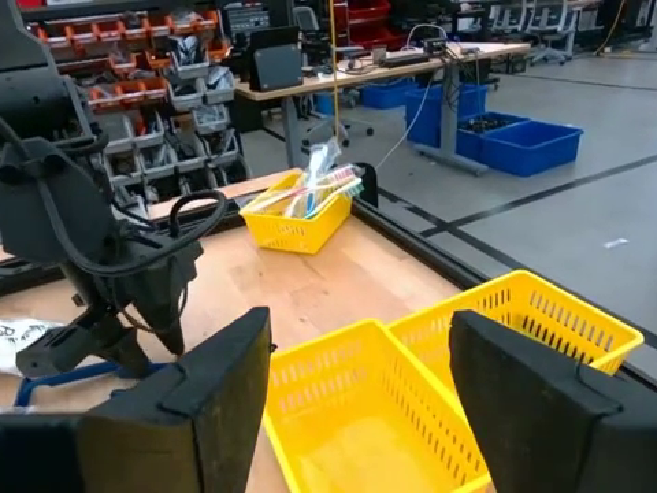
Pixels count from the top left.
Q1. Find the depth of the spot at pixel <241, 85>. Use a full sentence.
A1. Looking through the camera, the spot at pixel <241, 85> is about 2.18 metres away.

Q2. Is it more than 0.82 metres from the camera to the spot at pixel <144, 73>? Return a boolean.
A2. True

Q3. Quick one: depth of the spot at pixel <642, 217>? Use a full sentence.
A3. From where the picture was taken, the spot at pixel <642, 217> is about 2.29 metres away.

